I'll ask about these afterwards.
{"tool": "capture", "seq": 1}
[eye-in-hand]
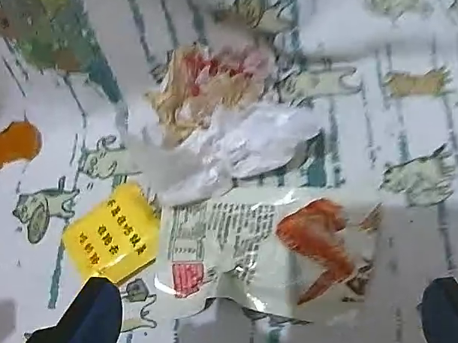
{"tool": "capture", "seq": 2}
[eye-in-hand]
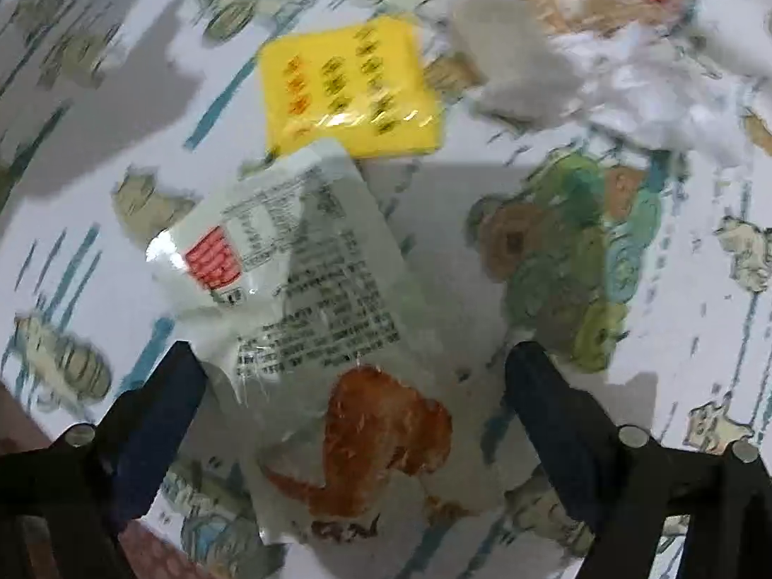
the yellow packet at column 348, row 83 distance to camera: 140 millimetres.
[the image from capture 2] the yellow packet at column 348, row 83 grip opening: 57 millimetres.
